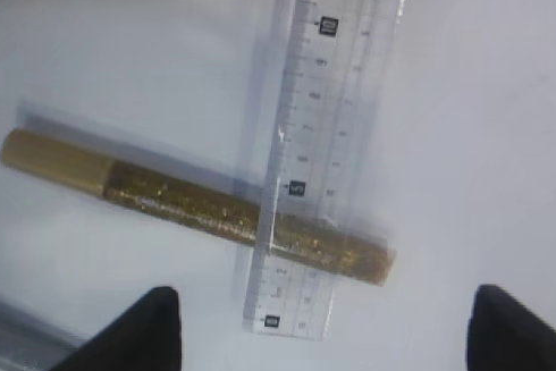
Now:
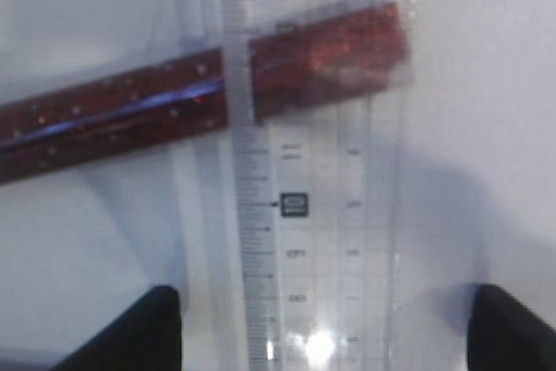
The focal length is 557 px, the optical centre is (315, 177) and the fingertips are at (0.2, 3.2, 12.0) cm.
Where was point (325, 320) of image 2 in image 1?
[329, 116]
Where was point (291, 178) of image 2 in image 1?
[330, 7]
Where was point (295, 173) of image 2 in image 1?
[334, 3]
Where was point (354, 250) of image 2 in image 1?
[358, 67]
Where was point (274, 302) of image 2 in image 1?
[299, 95]
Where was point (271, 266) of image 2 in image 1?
[304, 67]
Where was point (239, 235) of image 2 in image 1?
[287, 43]
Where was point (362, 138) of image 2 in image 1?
out of view
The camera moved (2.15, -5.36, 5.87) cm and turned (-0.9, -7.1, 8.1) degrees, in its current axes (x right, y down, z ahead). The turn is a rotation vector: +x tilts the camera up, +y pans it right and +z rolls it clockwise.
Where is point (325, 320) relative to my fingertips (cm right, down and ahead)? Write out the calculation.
In image 1: (329, 116)
Lens distortion: small
With the camera's turn undone = (329, 116) rotated by (0.9, 7.1, -8.1) degrees = (389, 100)
Parallax in y = 100 - 320 = -220 px
Pixels from centre = 100 - 177 = -77 px
Depth = (focal length * move down - pixels from centre * move ahead) / parallax = (557 * (-5.36) - (-77) * 5.87) / (-220) = (-2985.52 - (-451.99)) / (-220) = -2533.53 / (-220) = 11.5 cm
Right of the camera = (x - centre x) * depth / focal length = (325 - 315) * 11.5 / 557 = 0.2 cm
Down from the camera = (y - centre y) * depth / focal length = (320 - 177) * 11.5 / 557 = 3.0 cm
From the fingertips = (right, down, depth) - fingertips = (0.2, 3.0, 11.5) - (0.2, 3.2, 12.0) = (0.0, -0.2, -0.5) cm
Between the fingers? yes
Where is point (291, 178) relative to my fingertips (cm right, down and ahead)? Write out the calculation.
In image 1: (330, 7)
Lens distortion: small
With the camera's turn undone = (330, 7) rotated by (0.9, 7.1, -8.1) degrees = (374, -9)
Parallax in y = -9 - 178 = -187 px
Pixels from centre = -9 - 177 = -186 px
Depth = (focal length * move down - pixels from centre * move ahead) / parallax = (557 * (-5.36) - (-186) * 5.87) / (-187) = (-2985.52 - (-1091.82)) / (-187) = -1893.7 / (-187) = 10.1 cm
Right of the camera = (x - centre x) * depth / focal length = (291 - 315) * 10.1 / 557 = -0.4 cm
Down from the camera = (y - centre y) * depth / focal length = (178 - 177) * 10.1 / 557 = 0.0 cm
From the fingertips = (right, down, depth) - fingertips = (-0.4, 0.0, 10.1) - (0.2, 3.2, 12.0) = (-0.6, -3.2, -1.9) cm
Between the fingers? no
